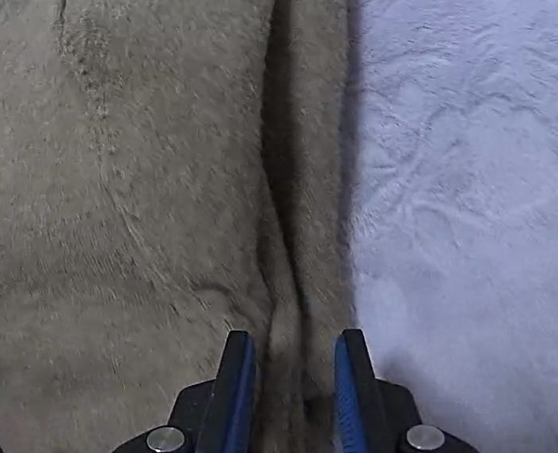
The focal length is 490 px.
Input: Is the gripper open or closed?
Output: Open
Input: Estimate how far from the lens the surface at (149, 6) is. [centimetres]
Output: It's 13 centimeters away.
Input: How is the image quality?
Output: Slightly soft and grainy
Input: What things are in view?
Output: Grey-brown fabric, pale lavender-blue fuzzy surface, gripper fingers
